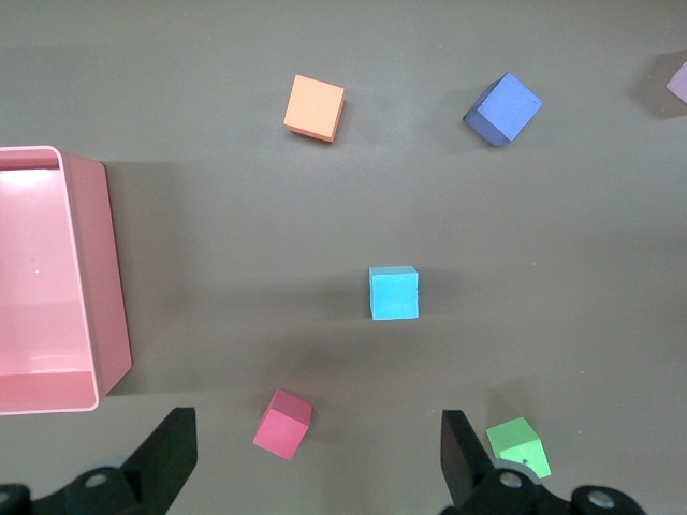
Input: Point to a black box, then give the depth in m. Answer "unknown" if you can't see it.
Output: unknown
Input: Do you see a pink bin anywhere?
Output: yes
